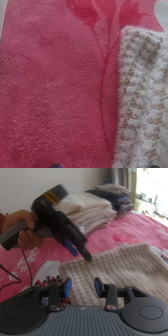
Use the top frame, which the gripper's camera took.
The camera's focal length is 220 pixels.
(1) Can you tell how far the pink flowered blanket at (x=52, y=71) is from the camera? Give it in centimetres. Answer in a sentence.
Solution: The pink flowered blanket at (x=52, y=71) is at a depth of 20.3 centimetres.
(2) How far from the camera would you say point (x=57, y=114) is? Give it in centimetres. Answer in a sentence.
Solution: In camera coordinates, point (x=57, y=114) has a depth of 18.5 centimetres.
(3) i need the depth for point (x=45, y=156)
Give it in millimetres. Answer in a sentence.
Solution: From the viewpoint of this photo, point (x=45, y=156) is 164 millimetres away.
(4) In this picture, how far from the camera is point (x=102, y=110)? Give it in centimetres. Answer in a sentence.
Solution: Along the camera's viewing axis, point (x=102, y=110) is 20.3 centimetres out.
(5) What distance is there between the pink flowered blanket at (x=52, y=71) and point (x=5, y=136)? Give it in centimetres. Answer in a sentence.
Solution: In the real scene, the pink flowered blanket at (x=52, y=71) and point (x=5, y=136) are separated by 7.5 centimetres, point to point.
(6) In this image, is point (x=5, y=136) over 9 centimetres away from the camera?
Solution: Yes.
